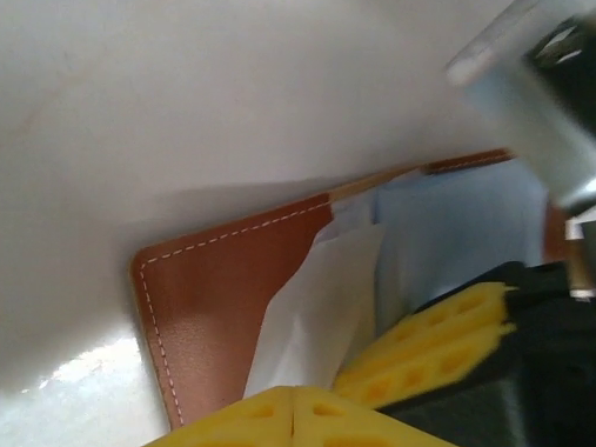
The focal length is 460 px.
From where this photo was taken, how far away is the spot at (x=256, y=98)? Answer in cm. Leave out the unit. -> 12.1
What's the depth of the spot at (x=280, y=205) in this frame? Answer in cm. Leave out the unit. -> 13.1
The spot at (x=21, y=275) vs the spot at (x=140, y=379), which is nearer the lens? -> spot at (x=21, y=275)
